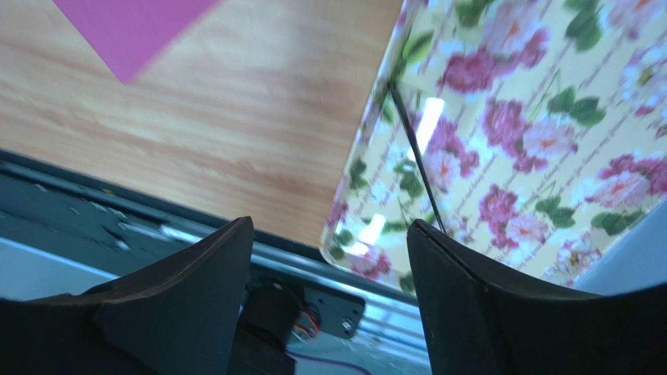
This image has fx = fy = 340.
**Question:** Measured only along the gripper's pointing direction, how far away from the fingertips is the floral tray near 529,77? Answer in a sentence.
**Answer:** Measured along the approach axis, the fingertips are short of the floral tray near 529,77 by 11.5 centimeters.

**Question:** Operator check: the floral tray near 529,77 left or right of TCP? Tell me briefly.
**Answer:** The floral tray near 529,77 lies to the gripper's right.

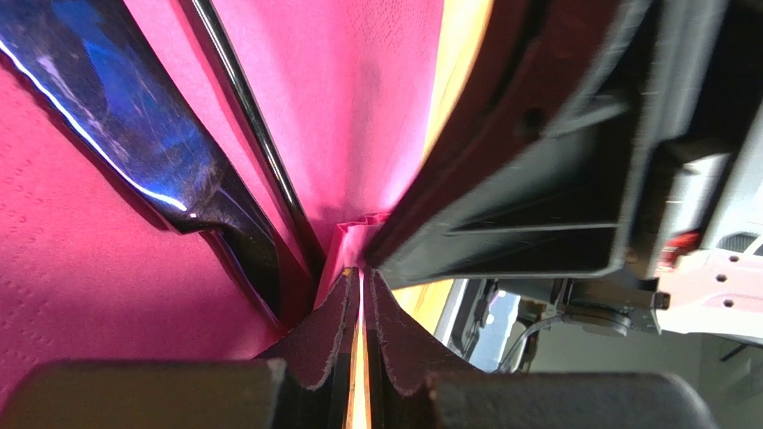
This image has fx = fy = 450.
**Question:** Operator check: the glossy blue-black knife near 51,14 left or right of TCP? Answer in a sentence.
**Answer:** The glossy blue-black knife near 51,14 lies to the gripper's left.

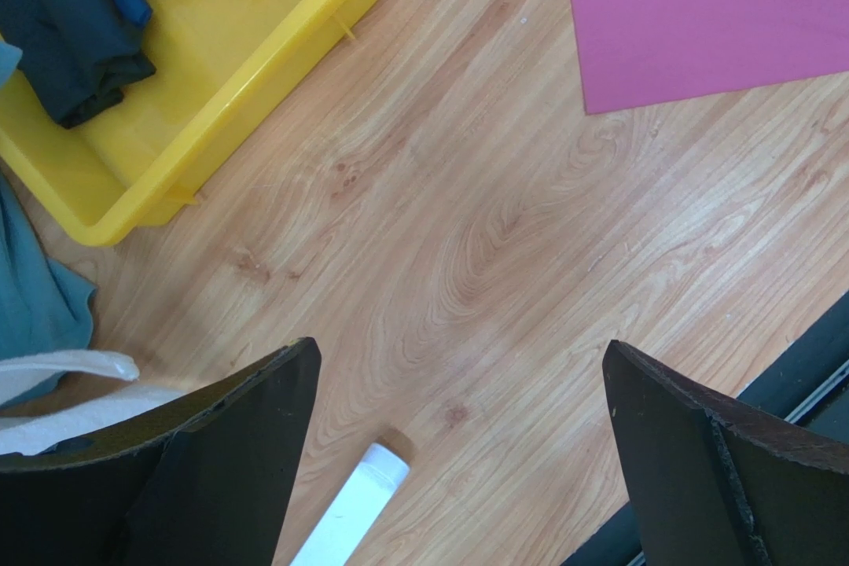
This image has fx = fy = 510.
**Question:** Operator check: the yellow bin near 115,171 left or right of TCP? Tell me briefly.
**Answer:** The yellow bin near 115,171 lies to the gripper's left.

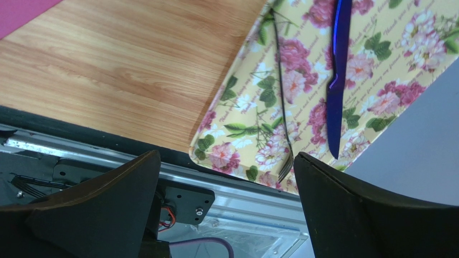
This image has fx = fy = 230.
**Question:** Operator check: the floral cloth near 403,48 left or right of TCP? Tell me briefly.
**Answer:** The floral cloth near 403,48 lies to the gripper's right.

